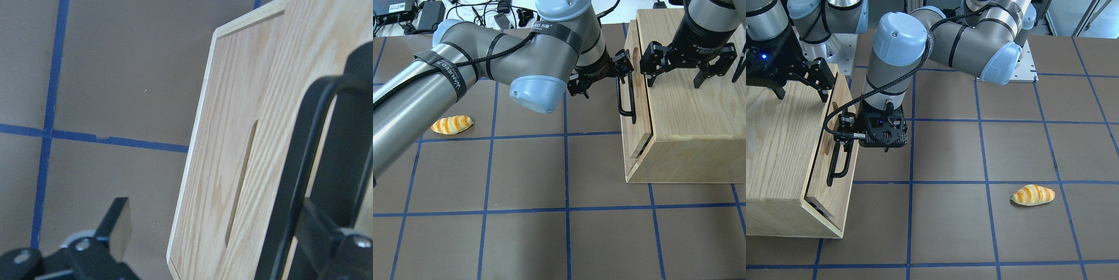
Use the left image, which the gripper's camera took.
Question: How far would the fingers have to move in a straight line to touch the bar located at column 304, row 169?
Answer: About 5.7cm straight-line.

